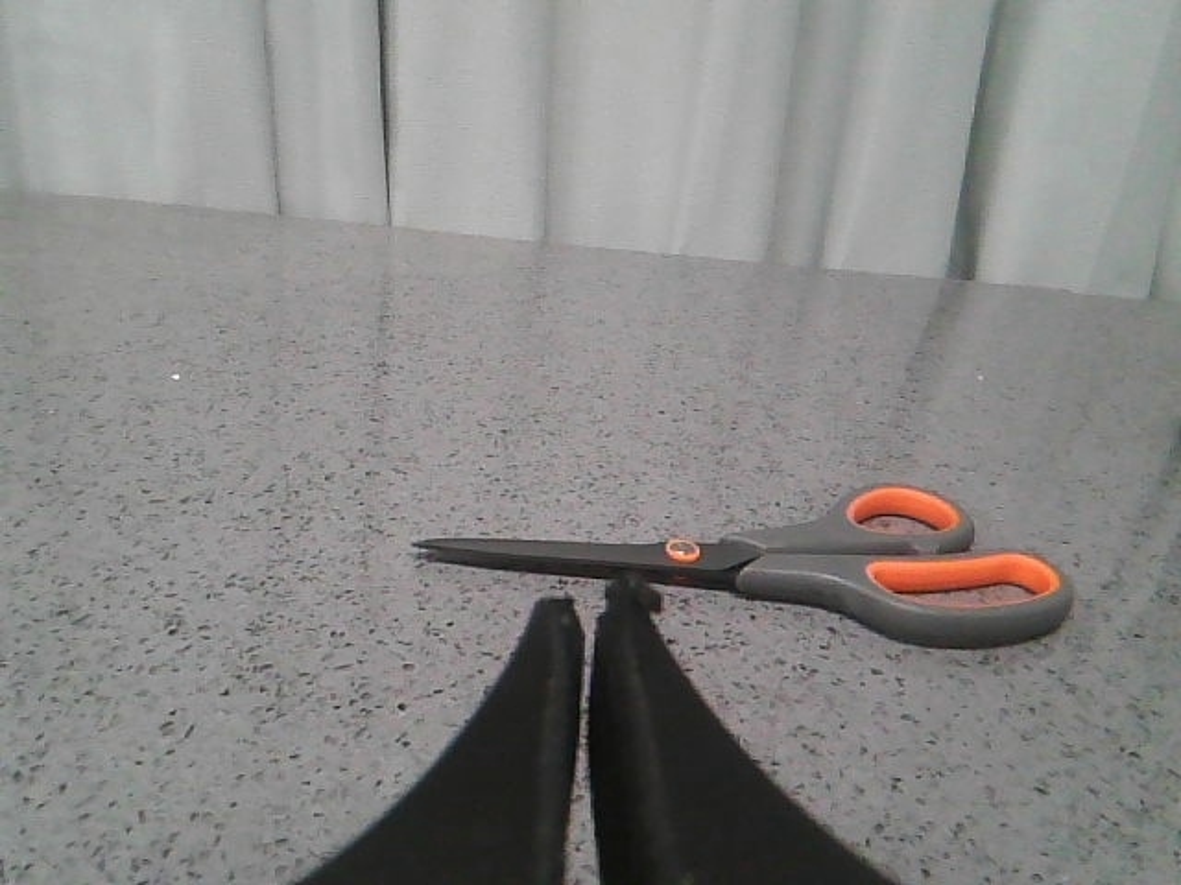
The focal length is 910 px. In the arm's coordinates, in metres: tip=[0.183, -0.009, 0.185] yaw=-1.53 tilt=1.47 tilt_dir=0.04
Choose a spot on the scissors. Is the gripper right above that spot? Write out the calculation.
Scissors: pixel (775, 565)
Going straight down, the gripper lands: below the picture
Gap right in the picture: about 0.066 m
Gap up in the picture: about 0.137 m
Picture right, in the arm's axes = (cos(yaw), sin(yaw)) = (cos(-1.53), sin(-1.53)) = (0.041, -0.999)
Picture up, in the arm's axes = (-sin(yaw), cos(yaw)) = (0.999, 0.041)
Move = gap right * picture right + gap up * picture up = 0.066 * (0.041, -0.999) + 0.137 * (0.999, 0.041) = (0.140, -0.060) m
Target = tip + move = (0.183, -0.009) + (0.140, -0.060) = (0.323, -0.069) m
Distance to move = sqrt(0.140^2 + (-0.060)^2) = 0.152 m
Lined up (within 0.02 m)? 0.152 >= 0.02, so no
